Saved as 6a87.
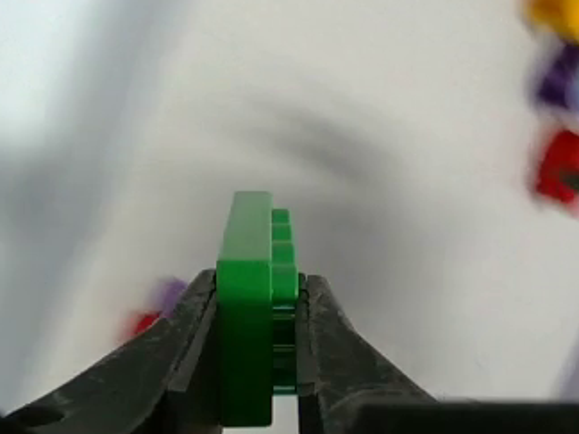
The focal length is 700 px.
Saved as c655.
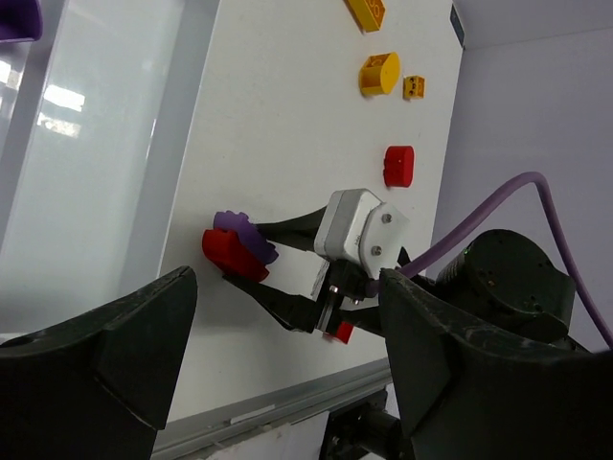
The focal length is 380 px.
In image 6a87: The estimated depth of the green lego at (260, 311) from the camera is 0.118 m.
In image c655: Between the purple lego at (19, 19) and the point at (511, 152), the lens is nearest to the purple lego at (19, 19).
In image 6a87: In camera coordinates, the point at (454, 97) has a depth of 0.410 m.
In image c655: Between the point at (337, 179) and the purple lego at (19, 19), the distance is 0.352 m.
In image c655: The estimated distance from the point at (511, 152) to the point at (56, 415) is 0.897 m.
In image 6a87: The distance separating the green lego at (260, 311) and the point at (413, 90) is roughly 0.287 m.
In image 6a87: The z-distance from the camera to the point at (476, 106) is 0.428 m.
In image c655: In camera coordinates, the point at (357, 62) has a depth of 0.477 m.
